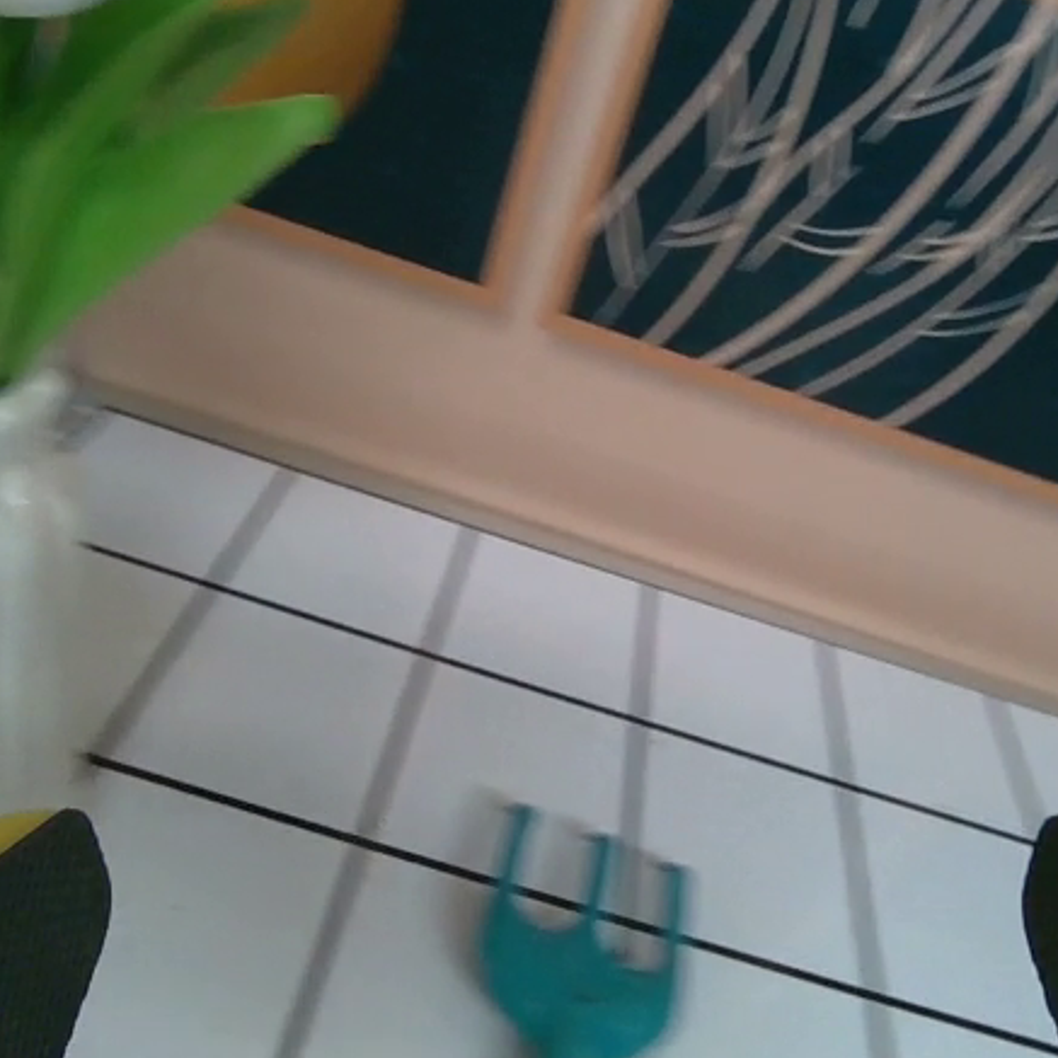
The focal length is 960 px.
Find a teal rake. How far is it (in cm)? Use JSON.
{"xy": [587, 1010], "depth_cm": 29.5}
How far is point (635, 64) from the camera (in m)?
0.414
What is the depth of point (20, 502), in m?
0.211
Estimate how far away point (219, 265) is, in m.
0.487
